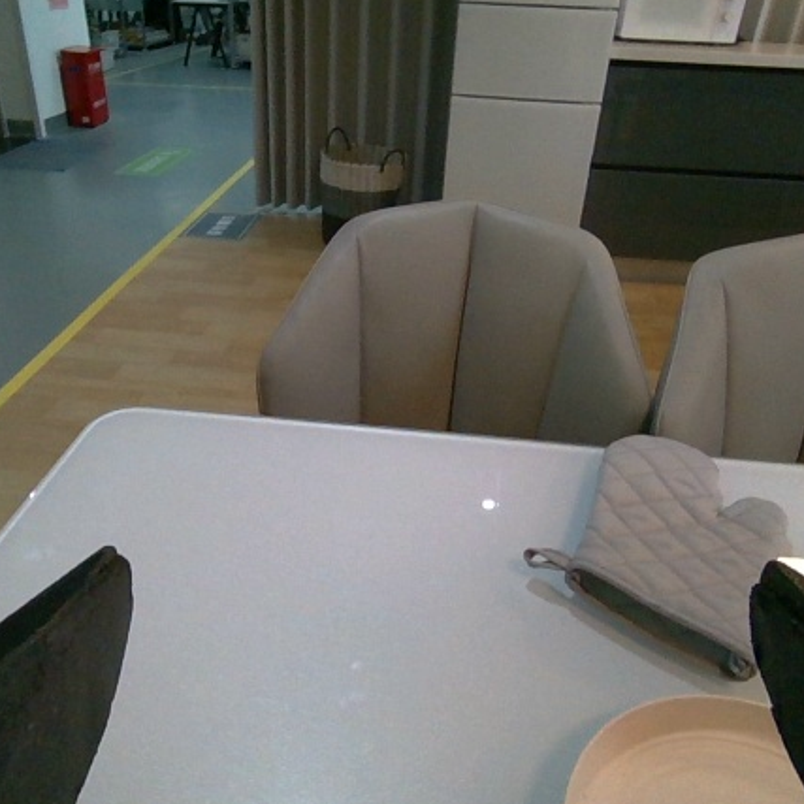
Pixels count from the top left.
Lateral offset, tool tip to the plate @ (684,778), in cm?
17.9 cm to the right
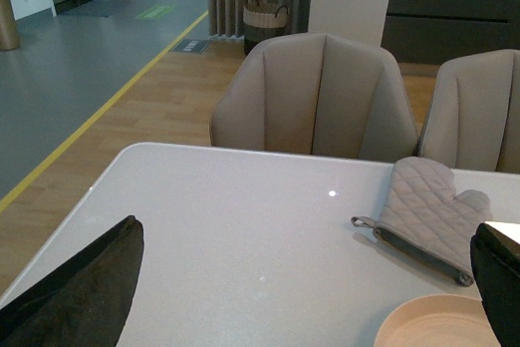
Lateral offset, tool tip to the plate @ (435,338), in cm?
18.0 cm to the right
